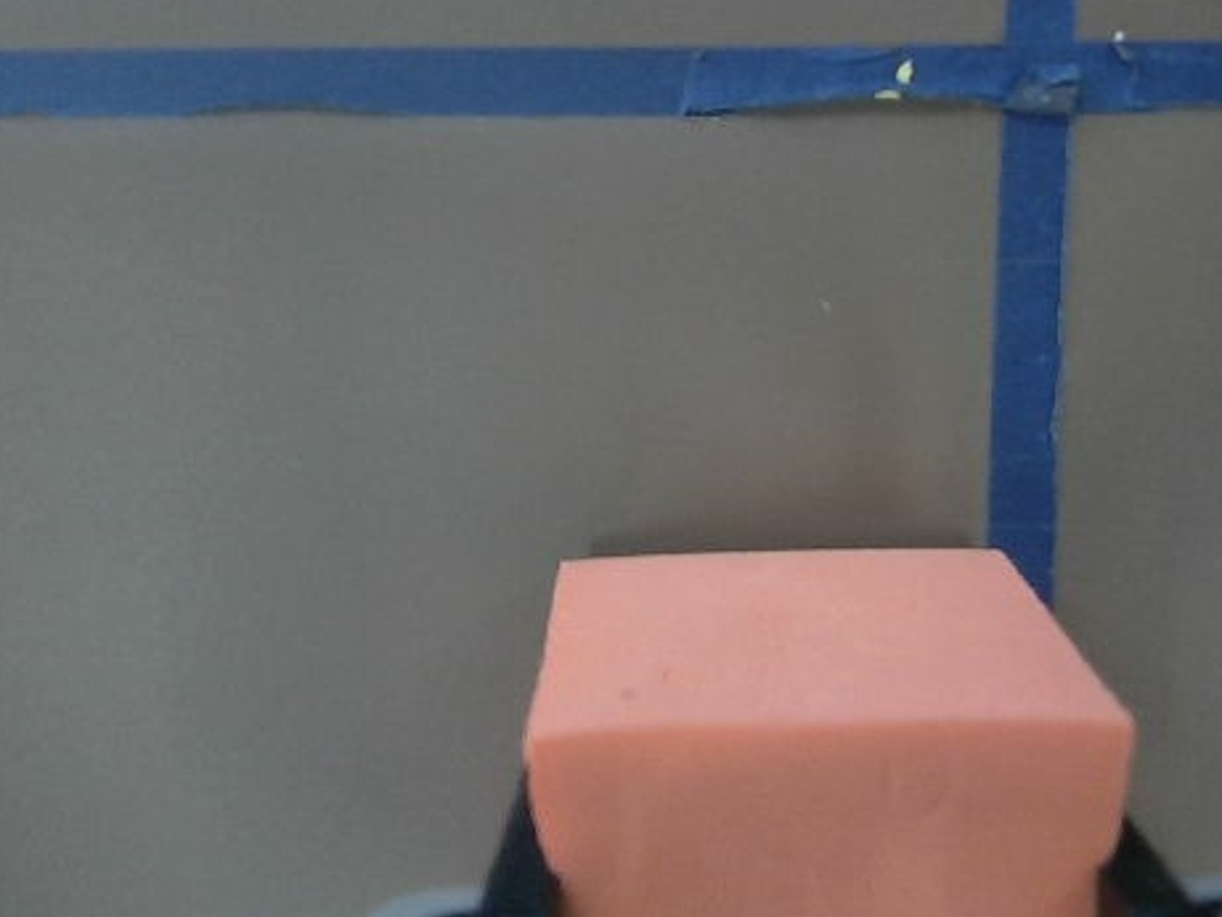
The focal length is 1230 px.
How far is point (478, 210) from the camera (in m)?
0.180
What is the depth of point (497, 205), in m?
0.180
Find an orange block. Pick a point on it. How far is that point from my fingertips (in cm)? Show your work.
Where the fingertips would meet: at (802, 813), depth: about 16.0 cm
Orange block: at (831, 775), depth: about 11.6 cm
Ahead = object depth - fingertip depth = 11.6 - 16.0 = -4.4 cm
Right of the fingertips: about -0.1 cm
Down from the fingertips: about -2.0 cm
Distance = sqrt(ahead^2 + right^2 + down^2) = sqrt((-4.4)^2 + (-0.1)^2 + (-2.0)^2) = 4.8 cm
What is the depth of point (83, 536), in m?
0.186
